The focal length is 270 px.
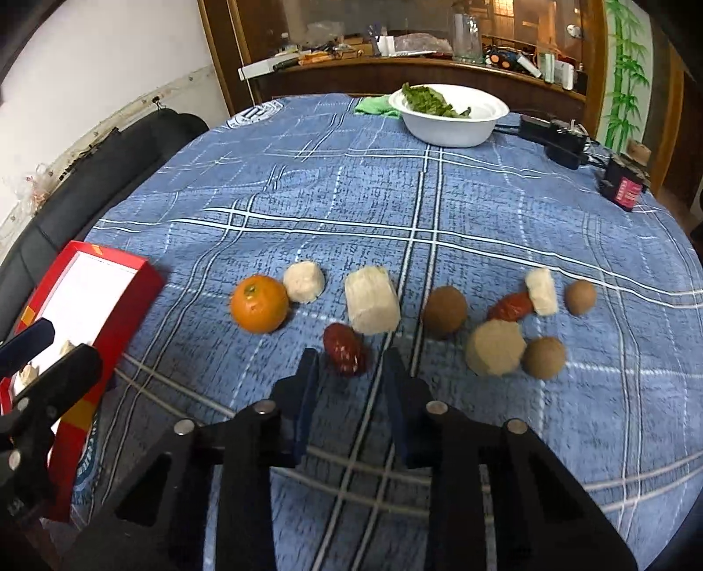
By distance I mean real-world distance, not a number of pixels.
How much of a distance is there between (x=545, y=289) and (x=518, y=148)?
268 millimetres

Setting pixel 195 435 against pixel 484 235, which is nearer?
pixel 195 435

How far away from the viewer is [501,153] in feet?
0.850

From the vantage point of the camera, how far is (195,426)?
0.066 m

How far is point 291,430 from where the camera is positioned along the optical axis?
0.071m

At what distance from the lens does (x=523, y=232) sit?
17.6 cm

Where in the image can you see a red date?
(345, 352)

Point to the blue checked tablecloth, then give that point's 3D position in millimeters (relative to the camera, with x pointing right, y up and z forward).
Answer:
(396, 198), at (39, 74, 208)

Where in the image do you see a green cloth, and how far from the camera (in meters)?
[374, 106], 0.365 meters

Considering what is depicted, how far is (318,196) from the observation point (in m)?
0.214

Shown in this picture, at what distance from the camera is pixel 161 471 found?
48 millimetres

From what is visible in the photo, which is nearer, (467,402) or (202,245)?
(467,402)

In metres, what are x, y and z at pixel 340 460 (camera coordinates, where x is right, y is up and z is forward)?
(-0.004, -0.074, 0.101)

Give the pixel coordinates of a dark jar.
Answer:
(626, 189)

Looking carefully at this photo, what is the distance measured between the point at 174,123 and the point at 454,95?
1180mm

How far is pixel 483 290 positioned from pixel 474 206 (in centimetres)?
8.5

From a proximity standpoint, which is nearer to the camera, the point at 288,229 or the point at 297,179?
the point at 288,229

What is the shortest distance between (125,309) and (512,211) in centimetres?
31.3

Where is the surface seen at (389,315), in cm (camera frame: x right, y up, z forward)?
(1.9, -1.2, 12.8)

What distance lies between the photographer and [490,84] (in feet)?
1.421

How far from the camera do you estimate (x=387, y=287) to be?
131 millimetres
